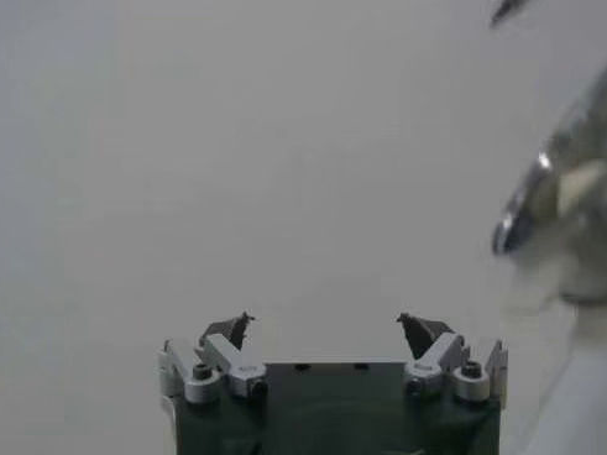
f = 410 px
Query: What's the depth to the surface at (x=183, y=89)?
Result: 0.713m
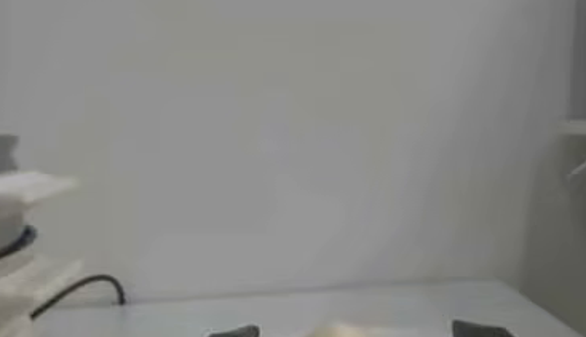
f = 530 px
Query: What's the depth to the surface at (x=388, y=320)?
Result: 0.581m
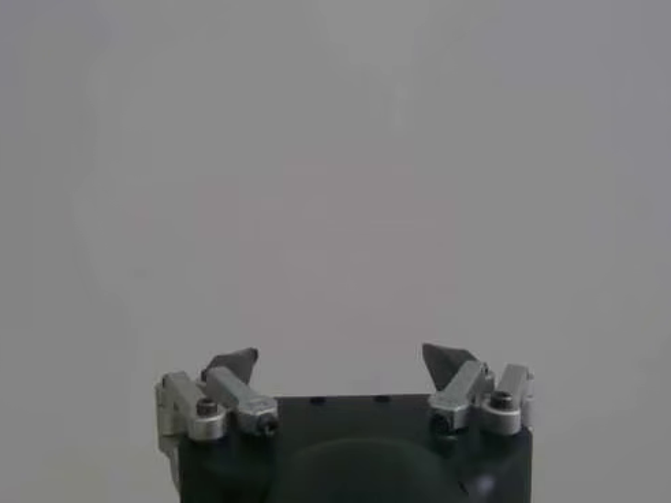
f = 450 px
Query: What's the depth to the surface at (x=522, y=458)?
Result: 0.135m
